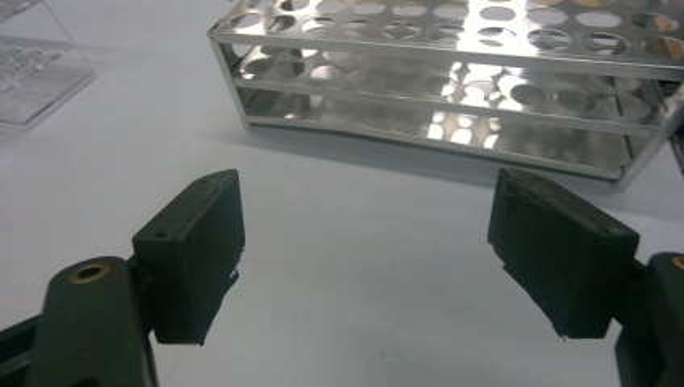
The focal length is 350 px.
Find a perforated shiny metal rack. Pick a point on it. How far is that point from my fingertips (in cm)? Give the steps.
Where the fingertips would meet: pixel (369, 213), depth: about 11.2 cm
Perforated shiny metal rack: pixel (502, 79), depth: about 18.4 cm
Forward = object depth - fingertip depth = 18.4 - 11.2 = 7.2 cm
Right of the fingertips: about 7.6 cm
Down from the fingertips: about -6.6 cm
Total distance = sqrt(forward^2 + right^2 + down^2) = sqrt(7.2^2 + 7.6^2 + (-6.6)^2) = 12.4 cm
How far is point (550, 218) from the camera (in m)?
0.078
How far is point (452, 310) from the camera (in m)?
0.161
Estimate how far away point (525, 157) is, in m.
0.199
